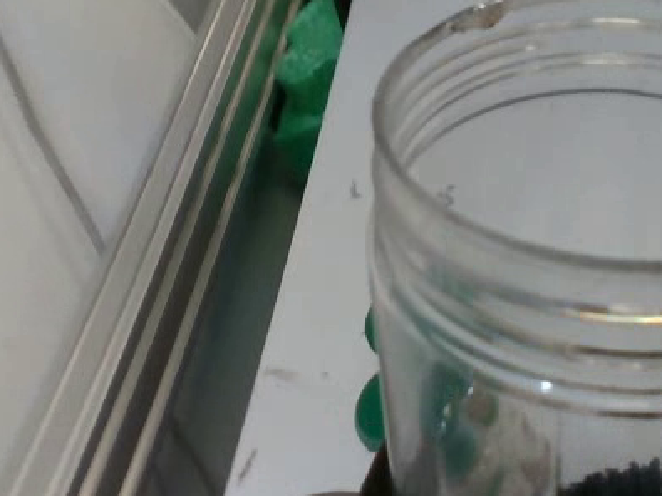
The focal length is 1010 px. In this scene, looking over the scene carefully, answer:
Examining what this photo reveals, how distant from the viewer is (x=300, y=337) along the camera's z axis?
1.788ft

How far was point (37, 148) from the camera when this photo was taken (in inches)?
29.42

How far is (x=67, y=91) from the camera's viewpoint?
786 millimetres

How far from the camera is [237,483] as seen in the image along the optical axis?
49.6 centimetres

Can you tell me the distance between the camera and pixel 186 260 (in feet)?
2.374

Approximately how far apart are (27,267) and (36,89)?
0.456 feet

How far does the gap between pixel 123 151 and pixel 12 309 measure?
0.180m

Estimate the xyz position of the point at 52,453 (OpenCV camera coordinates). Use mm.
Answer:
(-166, 123, 609)

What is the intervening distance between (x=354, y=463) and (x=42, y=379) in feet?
0.983

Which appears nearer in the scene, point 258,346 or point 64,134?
point 64,134

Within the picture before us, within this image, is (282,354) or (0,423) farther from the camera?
(0,423)

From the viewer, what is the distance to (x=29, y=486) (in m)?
0.598

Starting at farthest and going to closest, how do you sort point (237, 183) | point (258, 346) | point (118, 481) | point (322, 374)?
point (258, 346), point (237, 183), point (118, 481), point (322, 374)

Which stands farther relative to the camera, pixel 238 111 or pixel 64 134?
pixel 238 111

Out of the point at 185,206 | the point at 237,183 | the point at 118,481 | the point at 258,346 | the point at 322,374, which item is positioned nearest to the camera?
the point at 322,374

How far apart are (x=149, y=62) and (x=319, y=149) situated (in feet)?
0.911

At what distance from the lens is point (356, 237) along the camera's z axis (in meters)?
0.579

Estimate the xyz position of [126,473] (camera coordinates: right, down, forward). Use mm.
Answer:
(-125, 139, 624)

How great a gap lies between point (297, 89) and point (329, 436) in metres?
0.454

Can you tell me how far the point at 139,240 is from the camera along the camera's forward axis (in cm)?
73.1

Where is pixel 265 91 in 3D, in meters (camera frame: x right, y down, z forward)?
(-0.057, -0.136, 0.892)

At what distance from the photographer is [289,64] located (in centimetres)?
89.1

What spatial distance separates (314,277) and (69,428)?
0.181 metres
